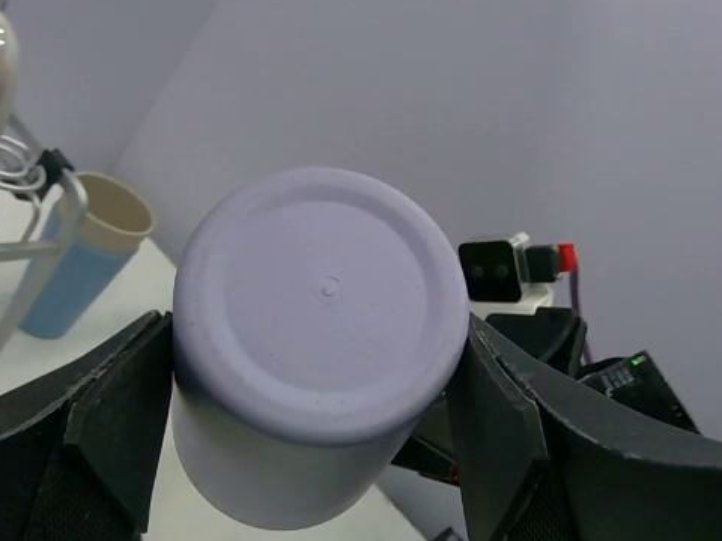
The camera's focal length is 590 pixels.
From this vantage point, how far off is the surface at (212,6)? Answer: Roughly 82.8 centimeters
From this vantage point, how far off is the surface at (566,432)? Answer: Roughly 7.7 centimeters
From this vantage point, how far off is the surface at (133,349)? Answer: Roughly 11.7 centimeters
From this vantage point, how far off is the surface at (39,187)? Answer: Roughly 33.2 centimeters
